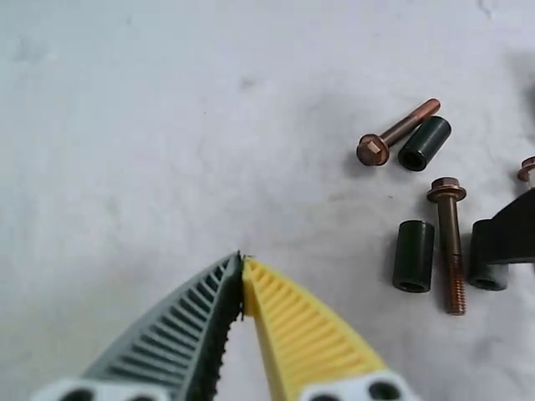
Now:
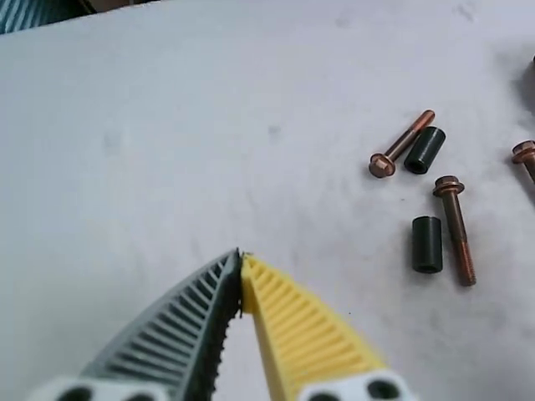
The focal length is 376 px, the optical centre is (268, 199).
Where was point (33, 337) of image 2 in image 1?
out of view
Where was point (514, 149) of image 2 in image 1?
[524, 162]
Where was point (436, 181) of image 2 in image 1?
[434, 182]
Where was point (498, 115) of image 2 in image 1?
[507, 124]
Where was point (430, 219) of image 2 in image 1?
[424, 225]
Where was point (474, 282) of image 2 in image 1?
[463, 312]
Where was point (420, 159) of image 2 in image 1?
[419, 151]
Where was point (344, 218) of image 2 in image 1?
[317, 206]
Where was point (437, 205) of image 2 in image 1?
[430, 211]
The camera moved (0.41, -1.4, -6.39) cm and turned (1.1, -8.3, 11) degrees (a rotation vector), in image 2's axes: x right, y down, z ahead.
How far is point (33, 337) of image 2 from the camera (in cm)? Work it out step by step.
Match in image 1: out of view, so can't triangulate
Depth ≈ 26.6 cm
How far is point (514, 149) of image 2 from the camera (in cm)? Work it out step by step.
Match in image 1: (524, 162)
Lens distortion: small
Corrected for the turn = (524, 162) rotated by (-1.1, 8.3, -11) degrees = (599, 106)
Shift in x = 599 − 514 = 85 px
Pixels from centre = 599 − 268 = 331 px
Depth = (focal length × move right − pixels from centre × move ahead) ÷ shift = (376 × 0.41 − 331 × (-6.39)) ÷ 85 = (154.16 − (-2115.09)) ÷ 85 = 2269.25 ÷ 85 = 26.7 cm
